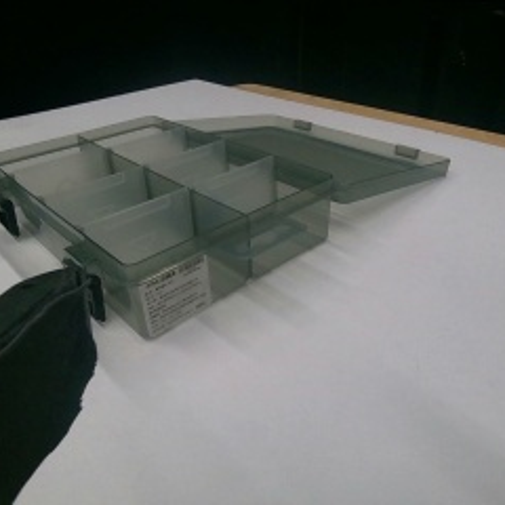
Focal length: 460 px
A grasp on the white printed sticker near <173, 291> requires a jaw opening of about 33mm.
